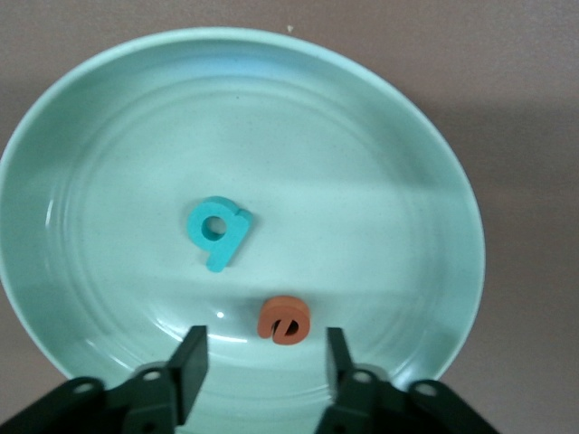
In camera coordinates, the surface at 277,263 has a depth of 0.162 m.
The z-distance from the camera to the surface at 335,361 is 0.126 m.
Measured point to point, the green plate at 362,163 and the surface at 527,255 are 0.091 m apart.
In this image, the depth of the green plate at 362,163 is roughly 0.139 m.
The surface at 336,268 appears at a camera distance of 0.161 m.
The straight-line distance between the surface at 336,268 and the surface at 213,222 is 0.060 m.
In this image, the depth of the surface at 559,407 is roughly 0.195 m.
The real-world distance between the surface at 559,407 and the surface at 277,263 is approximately 0.181 m.
